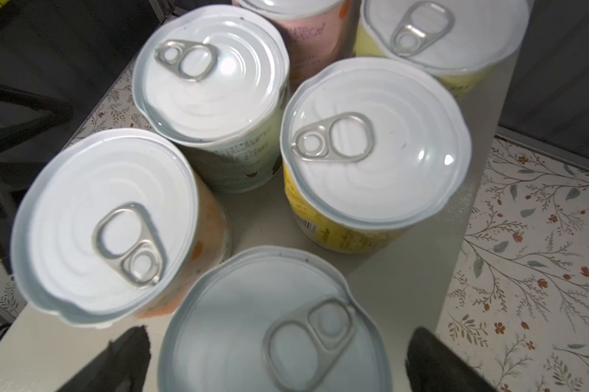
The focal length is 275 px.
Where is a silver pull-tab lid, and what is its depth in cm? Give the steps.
Pixel: (231, 371)
Edge pixels: (163, 341), (382, 341)
Apparent size = 382 - 163 = 219 px
Real size: about 7.3 cm
Depth = focal length * real size / apparent size = 275 * 7.3 / 219 = 9.2 cm
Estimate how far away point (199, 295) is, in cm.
9.8
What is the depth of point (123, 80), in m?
0.666
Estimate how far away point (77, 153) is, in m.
0.123
